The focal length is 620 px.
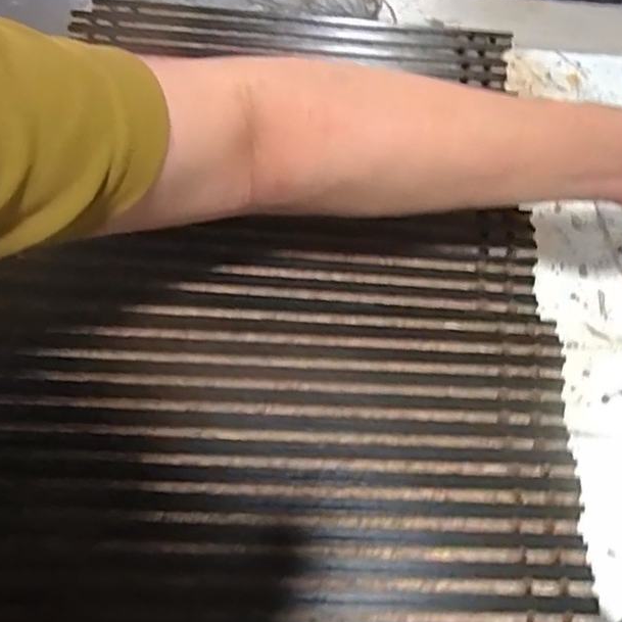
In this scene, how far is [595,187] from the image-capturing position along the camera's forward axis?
32.5 centimetres

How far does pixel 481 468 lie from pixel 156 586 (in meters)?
0.184

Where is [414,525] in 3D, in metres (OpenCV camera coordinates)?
(0.057, 0.116, 0.344)

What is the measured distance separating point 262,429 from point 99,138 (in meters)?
0.196

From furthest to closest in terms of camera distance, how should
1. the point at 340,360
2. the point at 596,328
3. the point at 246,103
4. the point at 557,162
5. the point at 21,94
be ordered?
the point at 596,328
the point at 340,360
the point at 557,162
the point at 246,103
the point at 21,94

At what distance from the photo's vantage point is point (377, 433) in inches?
14.50

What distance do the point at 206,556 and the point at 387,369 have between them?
145 millimetres

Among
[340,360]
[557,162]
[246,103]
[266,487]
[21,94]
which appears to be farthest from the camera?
[340,360]

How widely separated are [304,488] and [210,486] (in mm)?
52

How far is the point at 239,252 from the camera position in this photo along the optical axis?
427 mm

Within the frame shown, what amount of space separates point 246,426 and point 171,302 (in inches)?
3.84

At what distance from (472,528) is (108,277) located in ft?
0.897

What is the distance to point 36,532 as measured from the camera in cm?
34.2

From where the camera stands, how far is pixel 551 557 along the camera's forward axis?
1.100ft

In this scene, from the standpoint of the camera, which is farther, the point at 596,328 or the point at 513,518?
the point at 596,328

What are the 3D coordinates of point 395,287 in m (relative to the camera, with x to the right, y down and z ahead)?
(0.058, -0.016, 0.416)

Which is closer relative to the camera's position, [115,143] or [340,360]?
[115,143]

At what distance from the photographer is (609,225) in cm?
49.5

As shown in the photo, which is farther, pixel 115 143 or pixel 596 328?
pixel 596 328

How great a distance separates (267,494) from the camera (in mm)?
353

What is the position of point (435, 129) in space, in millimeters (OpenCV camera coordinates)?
(63, -91, 300)

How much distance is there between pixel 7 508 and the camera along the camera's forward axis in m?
0.348

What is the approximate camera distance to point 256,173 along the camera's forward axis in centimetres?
30.5
